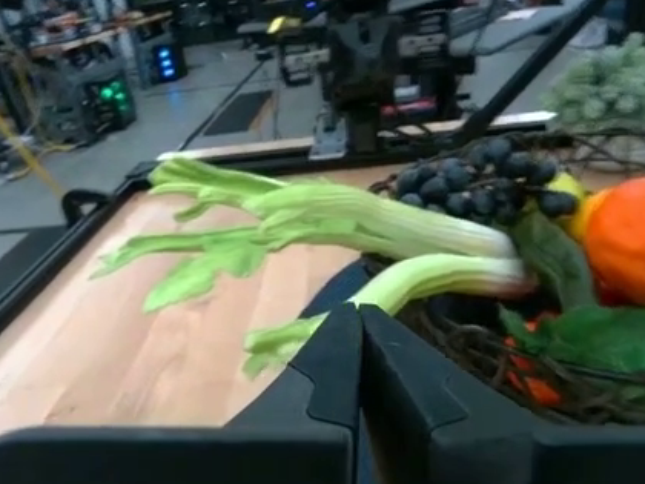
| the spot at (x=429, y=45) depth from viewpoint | 54 cm. |
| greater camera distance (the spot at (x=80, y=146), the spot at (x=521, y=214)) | The spot at (x=80, y=146). |
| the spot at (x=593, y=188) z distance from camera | 55 cm. |
